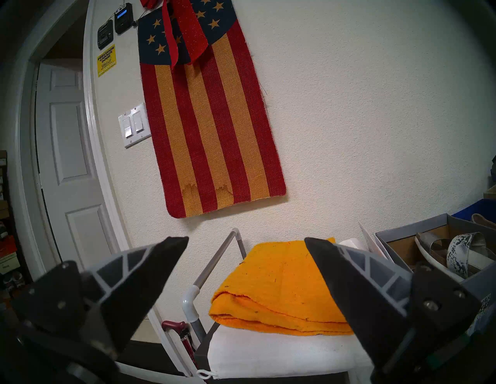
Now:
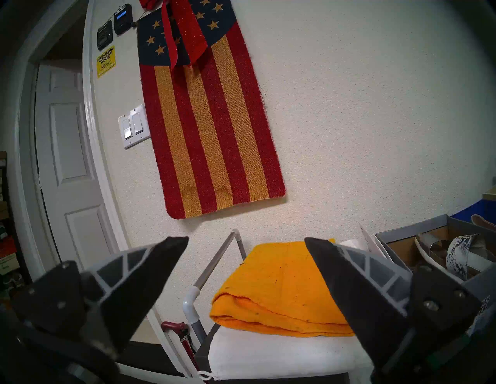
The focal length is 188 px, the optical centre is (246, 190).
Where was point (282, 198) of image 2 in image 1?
[282, 197]
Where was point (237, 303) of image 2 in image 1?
[236, 301]
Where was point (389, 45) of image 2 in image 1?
[390, 44]
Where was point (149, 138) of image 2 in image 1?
[149, 137]
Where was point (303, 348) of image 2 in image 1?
[303, 347]
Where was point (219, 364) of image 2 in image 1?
[218, 363]
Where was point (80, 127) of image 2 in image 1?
[81, 127]
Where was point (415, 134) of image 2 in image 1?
[416, 133]
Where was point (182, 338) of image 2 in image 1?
[183, 337]
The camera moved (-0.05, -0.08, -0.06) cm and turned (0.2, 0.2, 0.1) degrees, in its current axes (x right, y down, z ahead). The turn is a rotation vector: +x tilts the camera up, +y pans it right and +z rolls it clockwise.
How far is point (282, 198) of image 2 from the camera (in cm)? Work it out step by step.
In image 1: (282, 197)
Lens distortion: small
Corrected for the turn = (282, 197) rotated by (-0.2, -0.2, -0.1) degrees = (281, 198)
Parallax in x = 281 - 282 = -1 px, too small to triangulate
Estimated depth ~ 49.7 cm
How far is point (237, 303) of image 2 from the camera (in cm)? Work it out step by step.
In image 1: (236, 301)
Lens distortion: small
Corrected for the turn = (236, 301) rotated by (-0.2, -0.2, -0.1) degrees = (236, 302)
Parallax in x = 236 - 237 = -1 px, too small to triangulate
Estimated depth ~ 21.4 cm
